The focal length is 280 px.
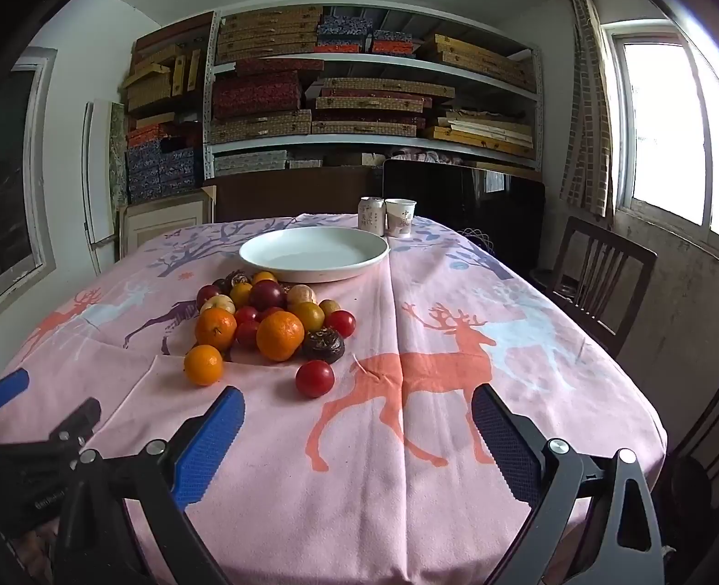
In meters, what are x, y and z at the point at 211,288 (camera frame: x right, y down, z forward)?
(-0.185, -0.007, 0.321)

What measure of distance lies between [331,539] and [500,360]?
22.7 centimetres

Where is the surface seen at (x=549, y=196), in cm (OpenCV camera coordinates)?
(113.5, -59.1, 134.6)

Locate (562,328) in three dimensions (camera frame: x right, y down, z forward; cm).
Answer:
(25.8, 4.1, 29.0)

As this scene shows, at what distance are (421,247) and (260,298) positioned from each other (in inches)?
14.59

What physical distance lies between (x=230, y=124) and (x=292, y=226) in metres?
0.937

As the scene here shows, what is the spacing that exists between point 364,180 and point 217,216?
0.780m

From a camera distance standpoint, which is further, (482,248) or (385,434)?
(482,248)

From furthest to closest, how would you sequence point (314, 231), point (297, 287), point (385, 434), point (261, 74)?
point (261, 74) → point (314, 231) → point (297, 287) → point (385, 434)

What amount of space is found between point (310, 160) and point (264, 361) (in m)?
1.416

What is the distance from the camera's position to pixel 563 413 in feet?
0.583

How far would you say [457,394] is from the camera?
21.4cm

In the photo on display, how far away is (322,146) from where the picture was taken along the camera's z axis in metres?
1.385

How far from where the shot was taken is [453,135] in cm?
124.6

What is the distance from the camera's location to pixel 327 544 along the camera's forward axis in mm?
100

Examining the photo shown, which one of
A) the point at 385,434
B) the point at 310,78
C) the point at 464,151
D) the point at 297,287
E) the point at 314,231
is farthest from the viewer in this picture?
the point at 464,151

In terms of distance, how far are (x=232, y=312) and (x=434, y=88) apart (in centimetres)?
159.3

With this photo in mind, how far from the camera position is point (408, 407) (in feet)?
0.670

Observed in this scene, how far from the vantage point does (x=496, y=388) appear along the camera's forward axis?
0.717ft

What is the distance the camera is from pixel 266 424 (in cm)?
18.3

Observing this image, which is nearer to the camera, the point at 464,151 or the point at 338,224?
the point at 338,224

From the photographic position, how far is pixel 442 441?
17.0 centimetres

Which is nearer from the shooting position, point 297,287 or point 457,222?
point 297,287
